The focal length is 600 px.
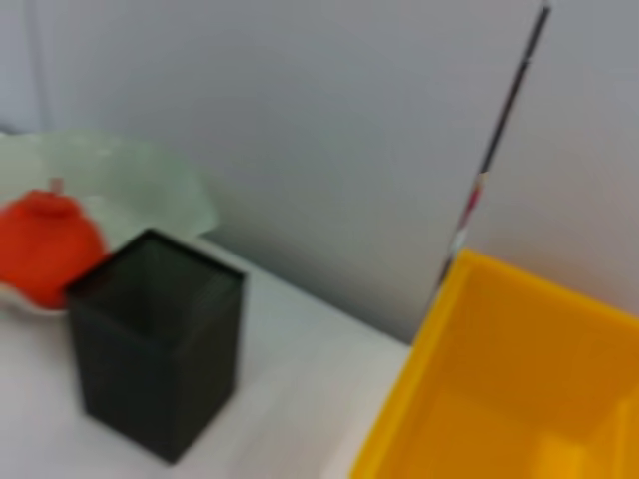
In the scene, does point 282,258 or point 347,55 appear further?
point 282,258

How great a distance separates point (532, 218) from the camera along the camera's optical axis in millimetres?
405

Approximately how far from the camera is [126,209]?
21.15 inches

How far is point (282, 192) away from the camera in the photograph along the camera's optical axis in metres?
0.494

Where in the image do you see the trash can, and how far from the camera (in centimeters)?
(519,400), 43.5 centimeters

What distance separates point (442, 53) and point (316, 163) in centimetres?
13.2

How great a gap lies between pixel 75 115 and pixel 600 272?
0.462m

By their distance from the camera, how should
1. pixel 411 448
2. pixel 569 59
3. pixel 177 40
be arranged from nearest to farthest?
pixel 569 59 → pixel 411 448 → pixel 177 40

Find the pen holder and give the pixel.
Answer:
(155, 340)

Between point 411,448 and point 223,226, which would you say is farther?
point 223,226

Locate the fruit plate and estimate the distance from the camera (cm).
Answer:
(151, 184), 52.5 cm

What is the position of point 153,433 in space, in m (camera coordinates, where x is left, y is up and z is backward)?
(0.101, -0.113, -0.357)

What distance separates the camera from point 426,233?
17.68 inches

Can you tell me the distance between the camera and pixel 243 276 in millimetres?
351

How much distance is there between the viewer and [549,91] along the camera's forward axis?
1.173ft

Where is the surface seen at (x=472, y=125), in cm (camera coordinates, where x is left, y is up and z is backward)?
(-9.4, 7.4, -38.9)

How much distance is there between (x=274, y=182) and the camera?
49.2cm

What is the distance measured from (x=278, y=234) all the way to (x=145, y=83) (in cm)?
16.4

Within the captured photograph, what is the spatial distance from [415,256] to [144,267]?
20.9 centimetres

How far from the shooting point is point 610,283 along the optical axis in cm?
40.6
